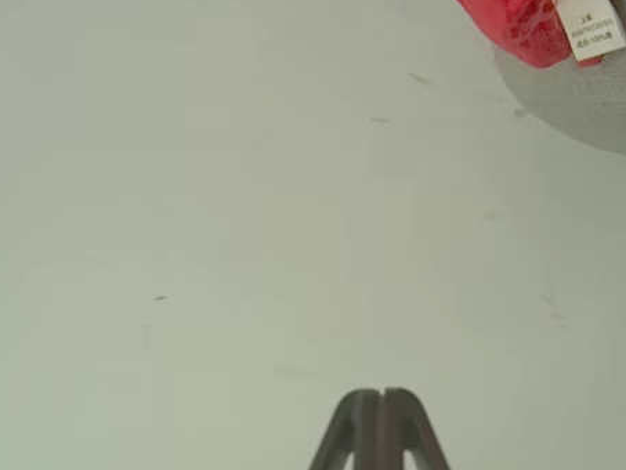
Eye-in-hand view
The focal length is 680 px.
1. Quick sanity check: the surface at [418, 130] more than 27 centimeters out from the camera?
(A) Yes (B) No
(A)
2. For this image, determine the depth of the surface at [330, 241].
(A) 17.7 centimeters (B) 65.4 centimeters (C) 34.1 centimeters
(B)
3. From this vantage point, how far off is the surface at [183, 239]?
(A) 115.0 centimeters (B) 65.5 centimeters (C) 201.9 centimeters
(B)
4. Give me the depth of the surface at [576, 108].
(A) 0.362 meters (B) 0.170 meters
(A)
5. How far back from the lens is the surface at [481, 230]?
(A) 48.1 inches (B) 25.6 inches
(B)
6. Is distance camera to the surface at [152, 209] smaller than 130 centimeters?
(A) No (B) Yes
(B)
